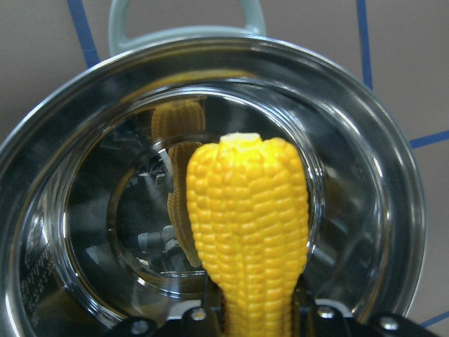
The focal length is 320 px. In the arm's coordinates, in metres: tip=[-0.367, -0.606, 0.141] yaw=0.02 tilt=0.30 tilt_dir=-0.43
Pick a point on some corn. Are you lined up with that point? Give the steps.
Corn: pixel (248, 206)
Going straight down, the gripper lands at: (251, 286)
Gap right in the picture ≈ -0.012 m
Gap up in the picture ≈ 0.052 m
Picture right, in the arm's axes = (cos(yaw), sin(yaw)) = (cos(0.02), sin(0.02)) = (1.000, 0.020)
Picture up, in the arm's axes = (-sin(yaw), cos(yaw)) = (-0.020, 1.000)
Move = gap right * picture right + gap up * picture up = -0.012 * (1.000, 0.020) + 0.052 * (-0.020, 1.000) = (-0.013, 0.052) m
New position = tip + move = (-0.367, -0.606) + (-0.013, 0.052) = (-0.380, -0.554) m
Length of the move = sqrt((-0.013)^2 + 0.052^2) = 0.054 m
Lined up (within 0.02 m)? 0.054 >= 0.02, so no
